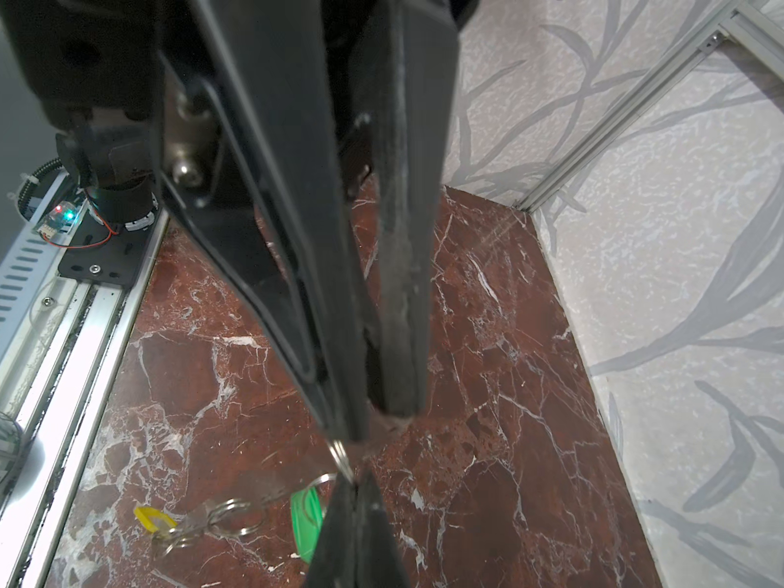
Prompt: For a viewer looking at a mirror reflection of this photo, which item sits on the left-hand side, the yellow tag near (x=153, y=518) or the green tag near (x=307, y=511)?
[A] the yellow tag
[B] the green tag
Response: [B]

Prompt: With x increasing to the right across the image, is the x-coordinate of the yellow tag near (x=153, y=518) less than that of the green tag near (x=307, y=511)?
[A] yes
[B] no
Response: [A]

